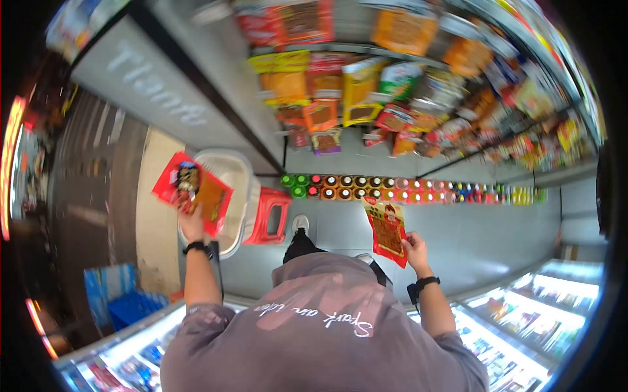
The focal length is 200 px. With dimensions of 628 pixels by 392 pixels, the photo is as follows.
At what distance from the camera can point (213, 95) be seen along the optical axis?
39.3 cm

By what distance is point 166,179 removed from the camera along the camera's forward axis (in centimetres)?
48.5

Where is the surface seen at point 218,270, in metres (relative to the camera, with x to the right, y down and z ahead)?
(-0.245, 0.220, 0.485)

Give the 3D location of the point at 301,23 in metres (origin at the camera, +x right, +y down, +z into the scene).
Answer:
(-0.014, -0.444, 0.390)

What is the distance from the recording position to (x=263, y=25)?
40.7 centimetres

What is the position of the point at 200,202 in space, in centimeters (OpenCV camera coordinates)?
(-33.0, 3.5, 56.2)

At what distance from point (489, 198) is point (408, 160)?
929 millimetres

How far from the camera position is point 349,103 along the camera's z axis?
74.2 cm

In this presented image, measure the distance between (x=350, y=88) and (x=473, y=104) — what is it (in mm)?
574

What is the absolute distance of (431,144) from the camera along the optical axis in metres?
1.16

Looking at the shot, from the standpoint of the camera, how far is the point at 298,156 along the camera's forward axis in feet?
4.28

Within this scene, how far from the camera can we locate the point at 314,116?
3.148 feet

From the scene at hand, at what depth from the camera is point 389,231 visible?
0.62 metres

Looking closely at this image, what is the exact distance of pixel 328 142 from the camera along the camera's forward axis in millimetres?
1225

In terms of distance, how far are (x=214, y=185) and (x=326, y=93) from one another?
0.47m

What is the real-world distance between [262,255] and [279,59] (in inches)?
55.17

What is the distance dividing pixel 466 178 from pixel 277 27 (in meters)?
1.54
